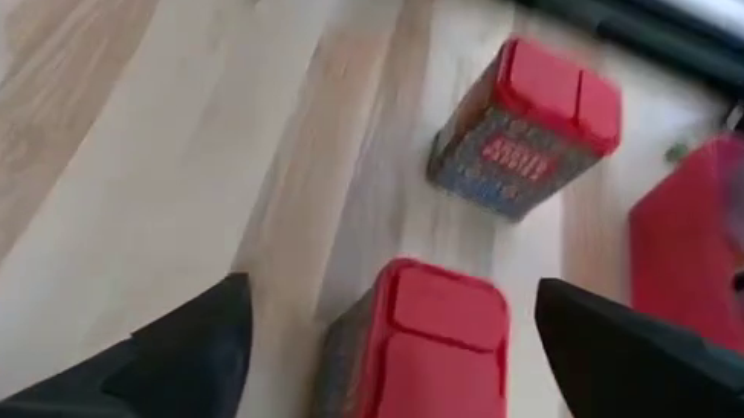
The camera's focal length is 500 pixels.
In gripper coordinates, the offset from the fingertips to the red lid near (x=433, y=377) is 14 mm right, 45 mm down and 29 mm forward.
